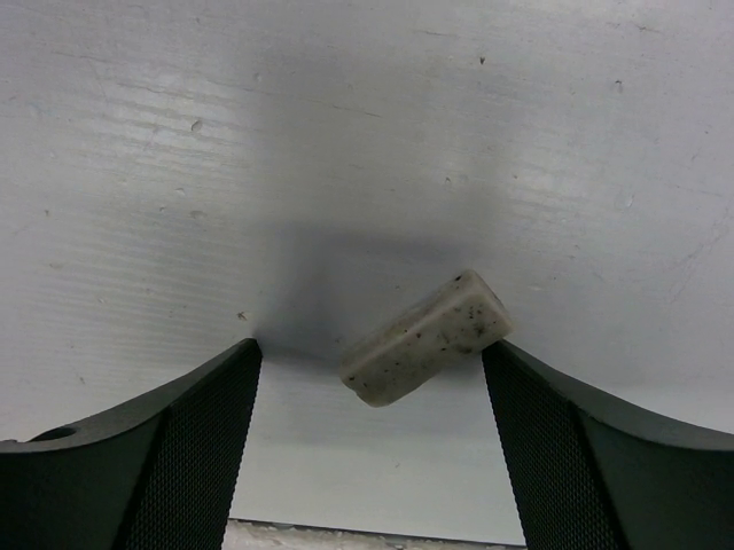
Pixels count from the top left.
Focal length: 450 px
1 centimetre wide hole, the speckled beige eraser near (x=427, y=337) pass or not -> No
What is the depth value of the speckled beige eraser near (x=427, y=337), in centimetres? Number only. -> 13.7
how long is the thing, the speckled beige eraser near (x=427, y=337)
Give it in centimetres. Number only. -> 5.3
